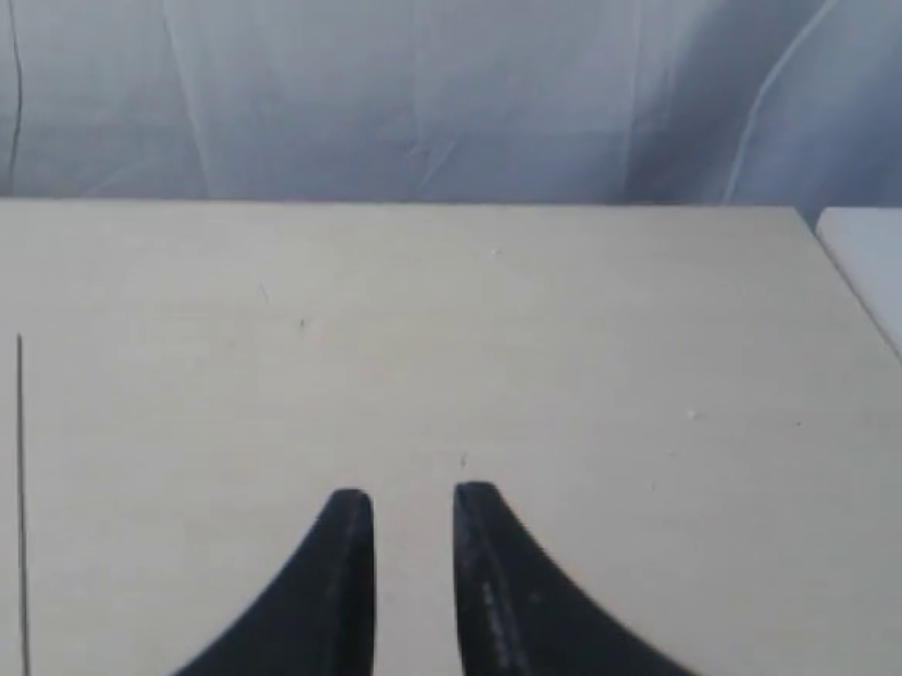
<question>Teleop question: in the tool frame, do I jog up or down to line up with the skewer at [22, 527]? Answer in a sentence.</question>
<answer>It's down in the gripper's frame.</answer>
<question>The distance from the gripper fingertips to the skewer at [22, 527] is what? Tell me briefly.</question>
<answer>About 43.9cm from the skewer at [22, 527].</answer>
